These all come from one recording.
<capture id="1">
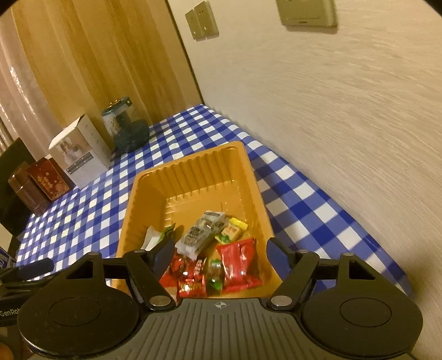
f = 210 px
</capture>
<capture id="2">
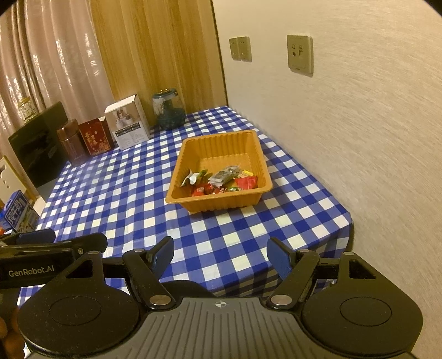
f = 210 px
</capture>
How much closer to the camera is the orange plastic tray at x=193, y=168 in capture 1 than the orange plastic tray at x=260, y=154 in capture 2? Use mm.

95 mm

